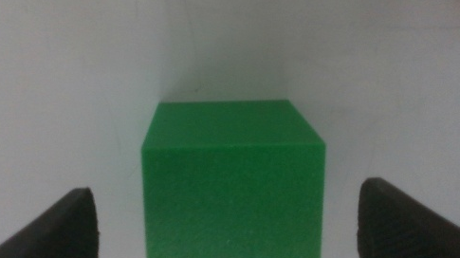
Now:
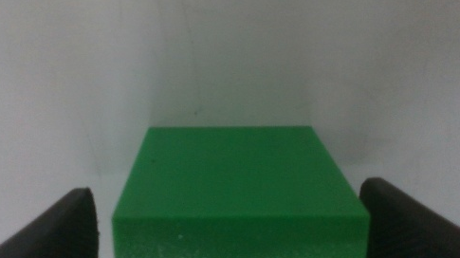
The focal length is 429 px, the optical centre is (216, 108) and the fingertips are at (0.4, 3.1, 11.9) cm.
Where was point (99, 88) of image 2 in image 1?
[119, 71]
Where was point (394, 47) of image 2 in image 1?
[350, 35]
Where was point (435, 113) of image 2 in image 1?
[386, 87]
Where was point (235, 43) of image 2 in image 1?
[227, 33]
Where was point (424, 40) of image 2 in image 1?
[373, 29]
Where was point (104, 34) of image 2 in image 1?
[123, 28]
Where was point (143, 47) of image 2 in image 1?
[154, 38]
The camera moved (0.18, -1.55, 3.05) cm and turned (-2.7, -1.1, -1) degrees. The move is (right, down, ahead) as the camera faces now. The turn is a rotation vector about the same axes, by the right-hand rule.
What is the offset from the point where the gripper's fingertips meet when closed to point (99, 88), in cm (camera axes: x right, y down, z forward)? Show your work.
Same point in image 1: (119, 71)
Lens distortion: small
Without the rotation = (119, 71) rotated by (2.7, 1.1, 1) degrees = (128, 49)
Disparity in y = 49 − 88 = -39 px
Pixels from centre = 49 − 108 = -59 px
Depth = (focal length × move down − pixels from centre × move ahead) / disparity = (429 × (-1.55) − (-59) × 3.05) / (-39) = (-664.95 − (-179.95)) / (-39) = -485 / (-39) = 12.4 cm
Right of the camera = (x − centre x) × depth / focal length = (99 − 216) × 12.4 / 429 = -3.4 cm
Down from the camera = (y − centre y) × depth / focal length = (88 − 108) × 12.4 / 429 = -0.6 cm
From the fingertips = (right, down, depth) − fingertips = (-3.4, -0.6, 12.4) − (0.4, 3.1, 11.9) = (-3.8, -3.7, 0.5) cm
Between the fingers? no
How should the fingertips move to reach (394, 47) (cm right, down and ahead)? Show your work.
Same point in image 1: (350, 35)
Lens distortion: small
Without the rotation = (350, 35) rotated by (2.7, 1.1, 1) degrees = (362, 16)
Disparity in x = 362 − 394 = -32 px
Pixels from centre = 362 − 216 = 146 px
Depth = (focal length × move right − pixels from centre × move ahead) / disparity = (429 × 0.18 − 146 × 3.05) / (-32) = (77.22 − 445.3) / (-32) = -368.08 / (-32) = 11.5 cm
Right of the camera = (x − centre x) × depth / focal length = (394 − 216) × 11.5 / 429 = 4.8 cm
Down from the camera = (y − centre y) × depth / focal length = (47 − 108) × 11.5 / 429 = -1.6 cm
From the fingertips = (right, down, depth) − fingertips = (4.8, -1.6, 11.5) − (0.4, 3.1, 11.9) = (4.4, -4.7, -0.4) cm
Between the fingers? no
